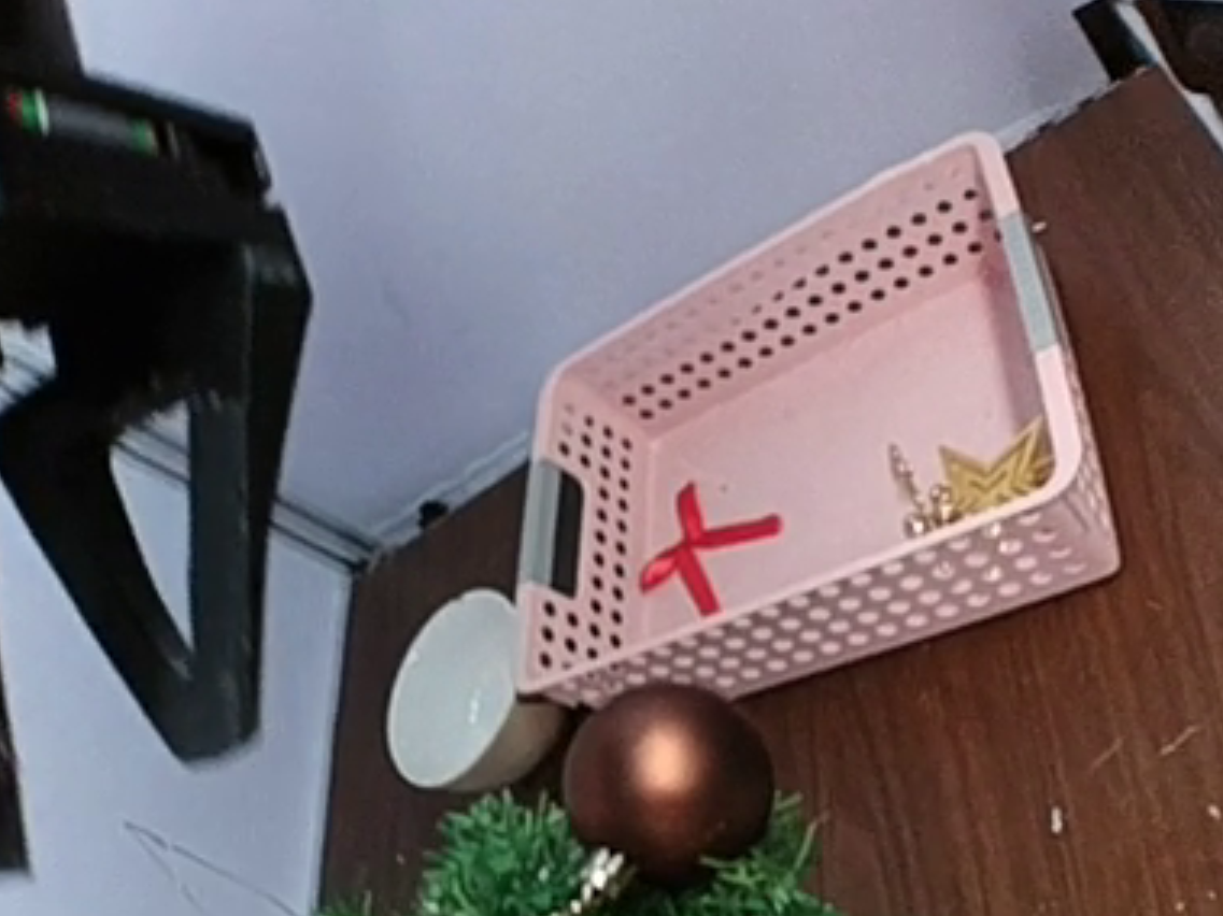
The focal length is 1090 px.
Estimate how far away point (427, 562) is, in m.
0.812
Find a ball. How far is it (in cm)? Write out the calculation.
Location: (666, 769)
Edges: (596, 712), (738, 854)
Size in pixels = √((738 − 596)² + (854 − 712)²) = 201 px
Actual size ≈ 4.4 cm
Depth = focal length × actual size ÷ size in pixels = 1090 × 4.4 ÷ 201 = 23.9 cm
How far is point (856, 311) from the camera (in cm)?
55.0
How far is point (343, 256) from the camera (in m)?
0.689
